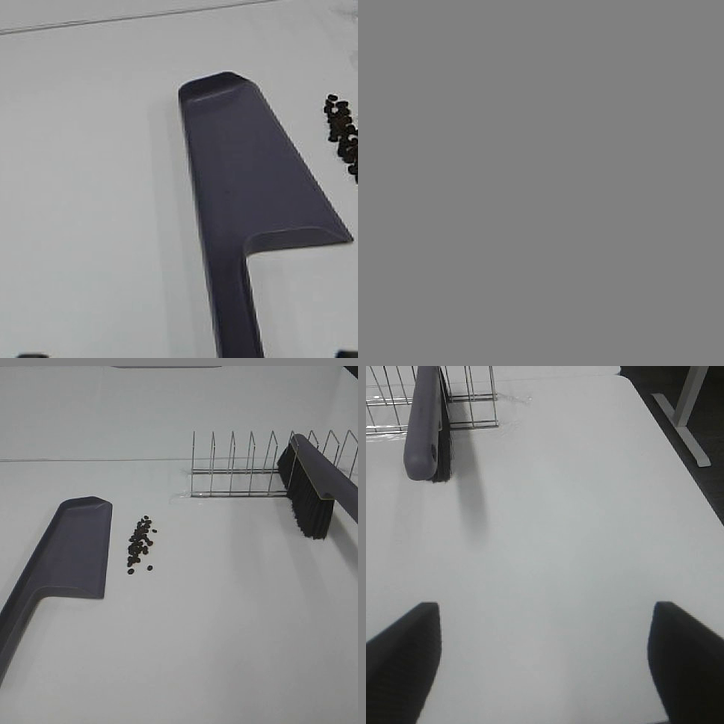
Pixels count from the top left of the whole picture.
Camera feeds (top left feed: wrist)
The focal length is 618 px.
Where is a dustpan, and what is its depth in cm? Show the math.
Position in the image: (249, 173)
Edge pixels: (202, 256), (350, 234)
Apparent span = sqrt((350 - 202)^2 + (256 - 234)^2) = 150 px
Actual span ≈ 11.6 cm
Depth = focal length * actual span / apparent span = 618 * 11.6 / 150 = 47.8 cm
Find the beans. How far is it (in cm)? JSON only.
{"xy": [352, 142], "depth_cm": 54.2}
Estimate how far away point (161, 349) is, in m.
0.416
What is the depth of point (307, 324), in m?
0.427
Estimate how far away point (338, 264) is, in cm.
46.0
